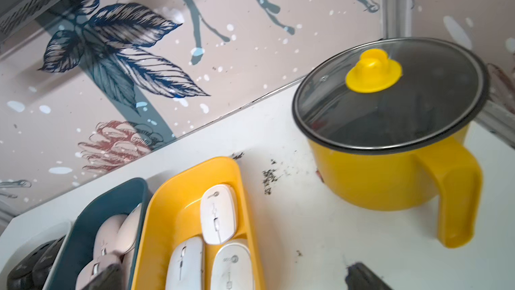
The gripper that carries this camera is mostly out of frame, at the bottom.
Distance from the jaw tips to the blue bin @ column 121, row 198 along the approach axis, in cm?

Close to 30 cm.

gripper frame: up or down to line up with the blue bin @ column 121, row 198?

It's down in the gripper's frame.

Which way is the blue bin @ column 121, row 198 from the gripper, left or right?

The answer is left.

